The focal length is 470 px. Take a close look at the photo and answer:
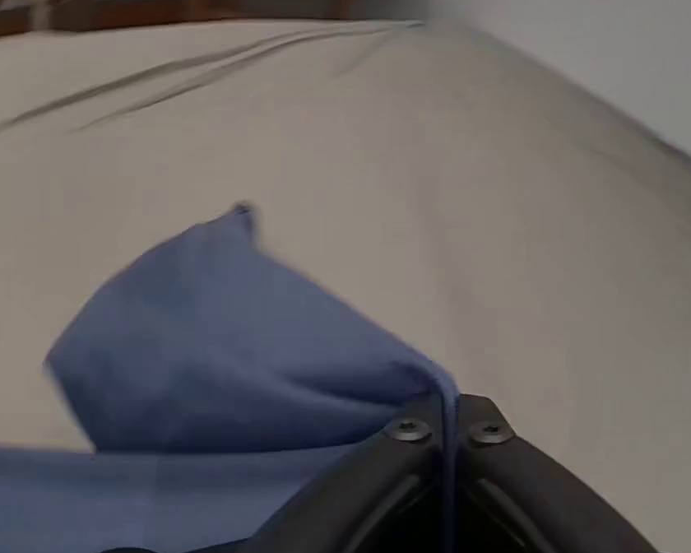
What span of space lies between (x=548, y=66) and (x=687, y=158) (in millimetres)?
443

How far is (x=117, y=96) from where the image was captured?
44.5cm

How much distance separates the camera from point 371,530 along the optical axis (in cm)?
7.0

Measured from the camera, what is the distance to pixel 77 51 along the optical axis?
479 millimetres

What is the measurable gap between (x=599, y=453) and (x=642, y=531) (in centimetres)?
7.0

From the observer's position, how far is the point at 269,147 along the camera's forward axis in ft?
1.511

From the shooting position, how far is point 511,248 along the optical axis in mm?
458

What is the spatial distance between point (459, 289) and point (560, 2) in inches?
39.48

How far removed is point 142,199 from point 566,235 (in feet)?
1.469

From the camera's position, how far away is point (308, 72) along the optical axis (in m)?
0.603

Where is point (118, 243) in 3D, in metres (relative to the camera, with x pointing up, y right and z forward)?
(0.018, -0.170, 0.329)

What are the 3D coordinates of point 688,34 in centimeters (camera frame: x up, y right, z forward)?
(55.1, 78.3, 77.4)

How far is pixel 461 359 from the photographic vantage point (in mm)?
344

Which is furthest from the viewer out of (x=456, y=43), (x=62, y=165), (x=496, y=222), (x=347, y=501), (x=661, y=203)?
(x=456, y=43)

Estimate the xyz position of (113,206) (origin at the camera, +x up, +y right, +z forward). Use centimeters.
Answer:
(4.8, -18.8, 35.0)

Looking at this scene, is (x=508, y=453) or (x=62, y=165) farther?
(x=62, y=165)

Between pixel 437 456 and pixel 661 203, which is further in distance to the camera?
pixel 661 203

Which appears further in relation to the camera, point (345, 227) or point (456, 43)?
point (456, 43)

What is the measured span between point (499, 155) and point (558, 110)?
34.7cm

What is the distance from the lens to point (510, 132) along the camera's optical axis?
26.32 inches

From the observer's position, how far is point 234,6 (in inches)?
46.35

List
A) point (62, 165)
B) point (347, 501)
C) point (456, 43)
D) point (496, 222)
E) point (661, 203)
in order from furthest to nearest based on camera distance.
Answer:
point (456, 43), point (661, 203), point (496, 222), point (62, 165), point (347, 501)

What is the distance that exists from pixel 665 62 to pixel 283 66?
0.906 m
